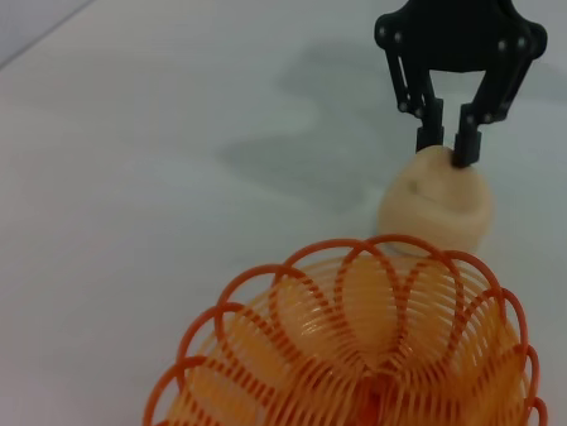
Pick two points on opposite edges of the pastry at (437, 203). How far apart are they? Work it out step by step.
Physical size ≈ 5.3 cm
Edge pixels: (429, 242), (450, 150)
Size in pixels = √((450 − 429)² + (242 − 150)²) = 94 px
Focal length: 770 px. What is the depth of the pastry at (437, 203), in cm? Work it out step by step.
Depth = focal length × physical size ÷ size in pixels = 770 × 5.3 ÷ 94 = 43.4 cm
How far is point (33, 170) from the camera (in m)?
0.494
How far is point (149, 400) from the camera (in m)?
0.349
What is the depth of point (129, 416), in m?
0.344
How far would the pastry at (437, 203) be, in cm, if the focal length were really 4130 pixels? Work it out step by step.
Depth = focal length × physical size ÷ size in pixels = 4130 × 5.3 ÷ 94 = 232.9 cm
